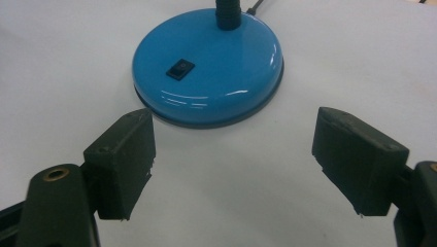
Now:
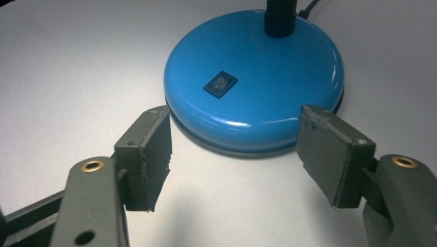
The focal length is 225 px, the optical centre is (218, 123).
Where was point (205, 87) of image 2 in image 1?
[167, 73]
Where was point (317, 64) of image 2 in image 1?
[260, 49]
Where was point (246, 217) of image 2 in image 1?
[208, 174]
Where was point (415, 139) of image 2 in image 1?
[337, 103]
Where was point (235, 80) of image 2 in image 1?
[192, 65]
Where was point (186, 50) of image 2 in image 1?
[150, 44]
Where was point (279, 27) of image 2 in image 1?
[228, 21]
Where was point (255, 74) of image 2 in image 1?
[209, 60]
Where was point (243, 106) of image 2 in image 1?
[200, 85]
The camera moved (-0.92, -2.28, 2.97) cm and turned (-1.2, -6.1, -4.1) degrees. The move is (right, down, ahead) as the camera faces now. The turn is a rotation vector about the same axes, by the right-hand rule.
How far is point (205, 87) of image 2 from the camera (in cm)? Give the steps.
Same point in image 1: (167, 73)
Lens distortion: small
Without the rotation = (167, 73) rotated by (1.2, 6.1, 4.1) degrees = (195, 66)
Parallax in y = 66 - 87 = -21 px
Pixels from centre = 66 - 123 = -57 px
Depth = (focal length · move down - pixels from centre · move ahead) / parallax = (225 · (-2.28) - (-57) · 2.97) / (-21) = (-513 - (-169.29)) / (-21) = -343.71 / (-21) = 16.4 cm
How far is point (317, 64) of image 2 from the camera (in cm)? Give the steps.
Same point in image 1: (260, 49)
Lens distortion: small
Without the rotation = (260, 49) rotated by (1.2, 6.1, 4.1) degrees = (291, 46)
Parallax in x = 291 - 317 = -26 px
Pixels from centre = 291 - 218 = 73 px
Depth = (focal length · move right - pixels from centre · move ahead) / parallax = (225 · (-0.92) - 73 · 2.97) / (-26) = (-207 - 216.81) / (-26) = -423.81 / (-26) = 16.3 cm
